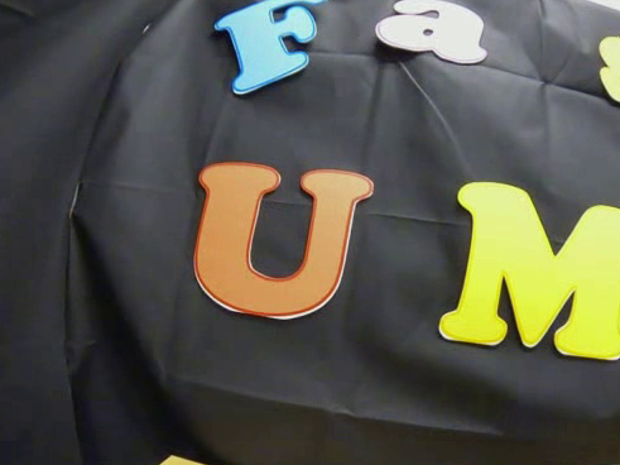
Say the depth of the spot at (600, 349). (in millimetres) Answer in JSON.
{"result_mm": 557}
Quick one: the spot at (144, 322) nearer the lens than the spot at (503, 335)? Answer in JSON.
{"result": false}
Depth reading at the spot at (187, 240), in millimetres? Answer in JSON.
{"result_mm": 732}
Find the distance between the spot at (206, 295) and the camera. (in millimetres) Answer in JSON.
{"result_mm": 700}
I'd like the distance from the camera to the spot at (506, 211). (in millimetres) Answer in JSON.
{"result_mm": 638}
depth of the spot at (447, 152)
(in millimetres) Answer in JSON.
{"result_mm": 688}
